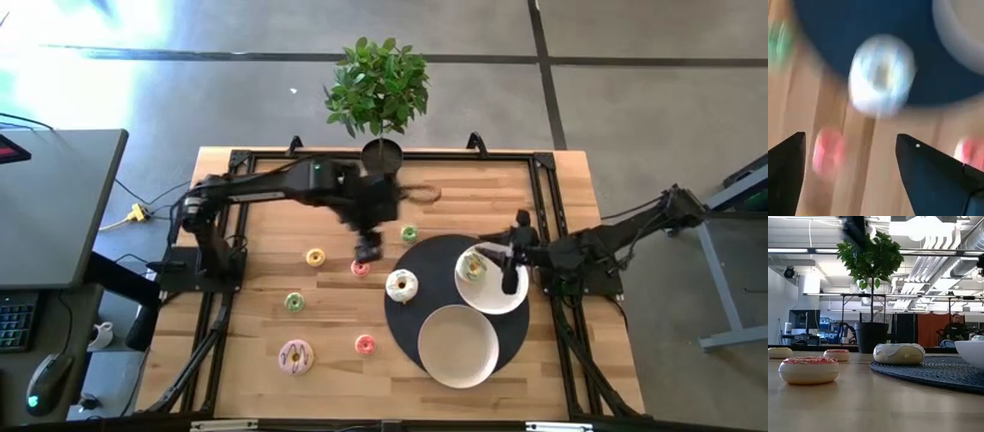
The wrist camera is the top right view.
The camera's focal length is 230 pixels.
Pixel column 981, row 40 sits 37.8 cm from the camera.
From the viewpoint of this photo, the pink donut at column 827, row 152 is 33.1 cm away.
The segment joining pixel column 981, row 40 and the pink donut at column 827, row 152 has a length of 28.4 cm.
The camera sees pixel column 778, row 39 at a depth of 31.1 cm.
